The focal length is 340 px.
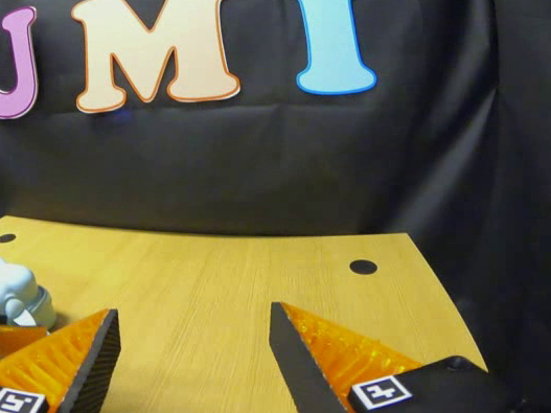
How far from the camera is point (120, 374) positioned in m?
0.403

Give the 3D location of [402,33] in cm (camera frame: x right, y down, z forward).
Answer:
(35.3, -46.4, 70.2)

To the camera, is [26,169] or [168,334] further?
[26,169]

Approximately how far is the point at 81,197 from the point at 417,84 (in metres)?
0.945

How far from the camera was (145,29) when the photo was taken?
640mm

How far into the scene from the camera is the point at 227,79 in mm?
712

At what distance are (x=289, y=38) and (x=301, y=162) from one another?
13.25 inches

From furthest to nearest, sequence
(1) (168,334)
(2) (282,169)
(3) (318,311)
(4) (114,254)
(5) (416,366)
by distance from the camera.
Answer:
1. (2) (282,169)
2. (4) (114,254)
3. (3) (318,311)
4. (1) (168,334)
5. (5) (416,366)

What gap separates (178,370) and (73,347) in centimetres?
40.2

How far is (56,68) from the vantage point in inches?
25.06

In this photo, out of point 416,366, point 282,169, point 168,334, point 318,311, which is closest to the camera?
point 416,366

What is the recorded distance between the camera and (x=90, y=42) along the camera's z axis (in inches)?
24.71

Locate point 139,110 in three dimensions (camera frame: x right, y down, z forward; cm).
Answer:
(-31.5, -25.7, 71.0)

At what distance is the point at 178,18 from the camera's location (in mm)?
643

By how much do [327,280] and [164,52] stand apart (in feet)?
2.241

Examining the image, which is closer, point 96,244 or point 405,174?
point 96,244

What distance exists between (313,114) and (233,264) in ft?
1.398

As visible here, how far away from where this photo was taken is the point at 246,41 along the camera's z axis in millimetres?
684

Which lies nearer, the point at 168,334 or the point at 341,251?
the point at 168,334

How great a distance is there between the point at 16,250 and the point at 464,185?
4.069 ft

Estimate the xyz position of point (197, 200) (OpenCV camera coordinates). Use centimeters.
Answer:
(-19.3, -1.6, 81.3)

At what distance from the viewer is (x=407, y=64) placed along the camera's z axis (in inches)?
28.71

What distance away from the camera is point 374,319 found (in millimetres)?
575
